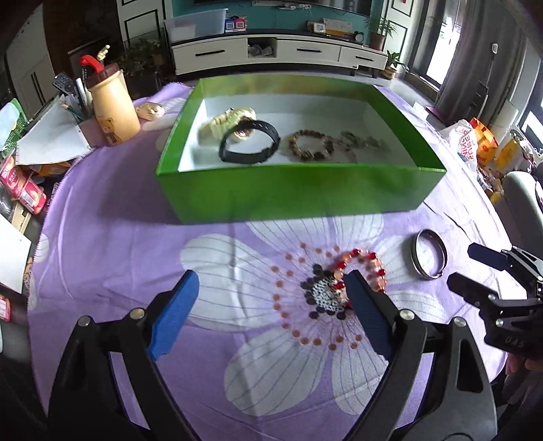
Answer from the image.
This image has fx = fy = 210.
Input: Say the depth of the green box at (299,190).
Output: That's 6.7 inches.
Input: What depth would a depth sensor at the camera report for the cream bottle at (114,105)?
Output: I'd say 8.9 inches.
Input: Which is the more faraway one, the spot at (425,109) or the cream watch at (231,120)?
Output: The more distant is the spot at (425,109).
